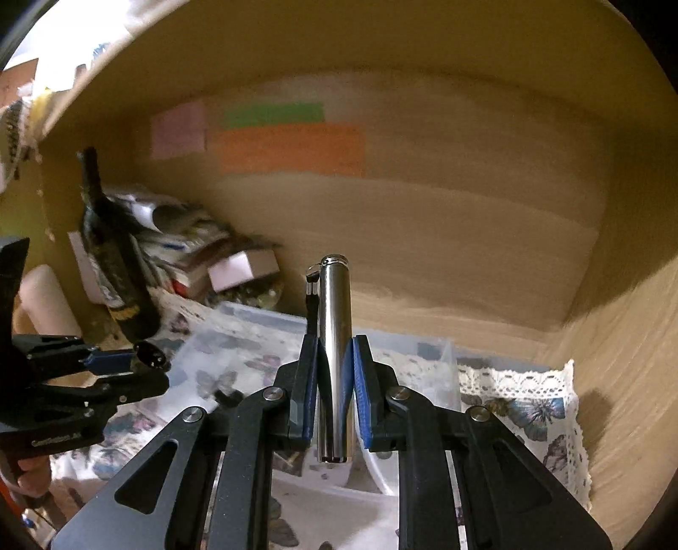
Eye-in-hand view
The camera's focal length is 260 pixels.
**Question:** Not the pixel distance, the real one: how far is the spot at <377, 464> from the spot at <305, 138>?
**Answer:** 34.4 cm

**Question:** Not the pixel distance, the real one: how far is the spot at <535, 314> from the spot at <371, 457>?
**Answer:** 28.0 cm

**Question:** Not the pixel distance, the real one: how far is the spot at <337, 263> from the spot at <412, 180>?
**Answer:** 17.9 cm

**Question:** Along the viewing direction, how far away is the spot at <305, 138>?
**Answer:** 27.7 cm

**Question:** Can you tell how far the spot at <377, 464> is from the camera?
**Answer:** 17.9 cm

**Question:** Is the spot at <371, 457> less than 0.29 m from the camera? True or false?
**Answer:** true

